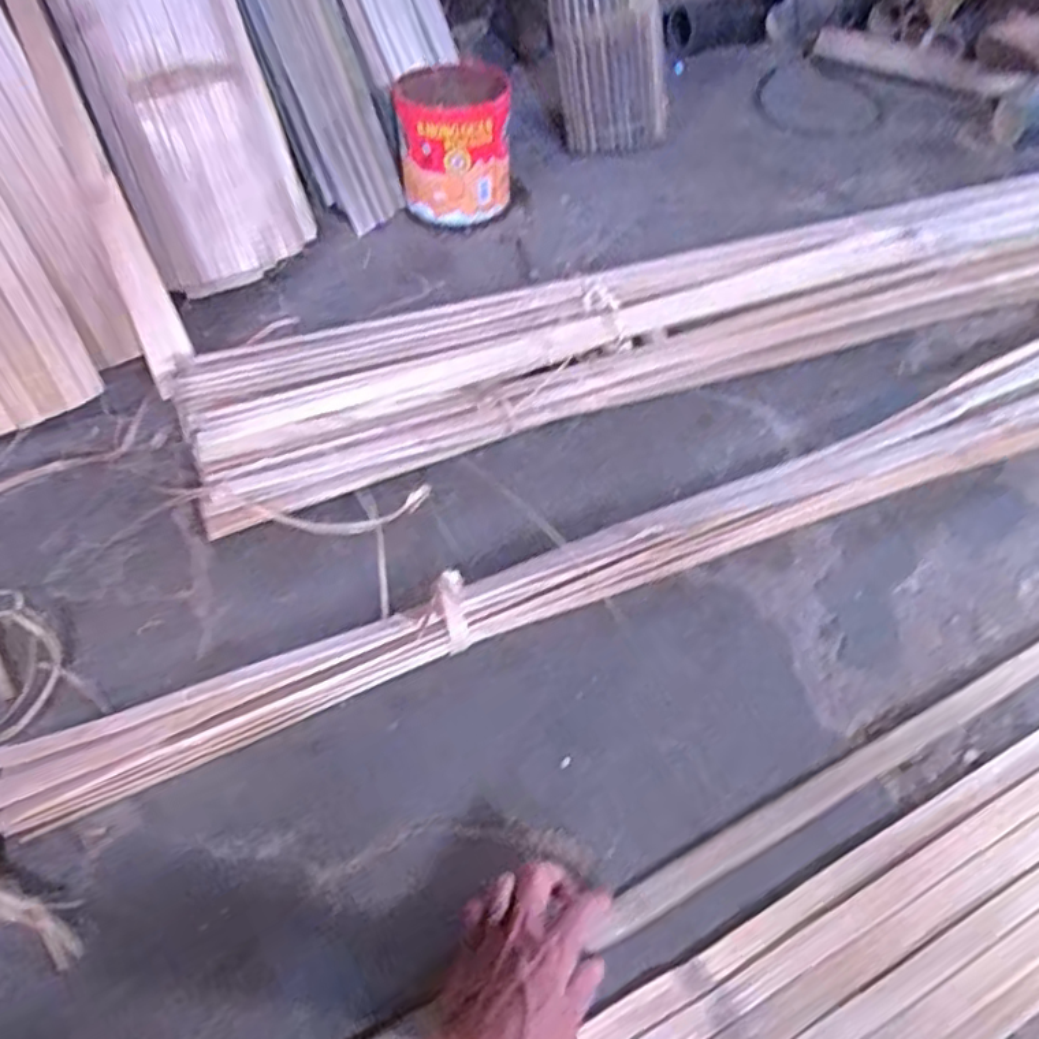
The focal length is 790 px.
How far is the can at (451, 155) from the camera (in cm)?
108.5
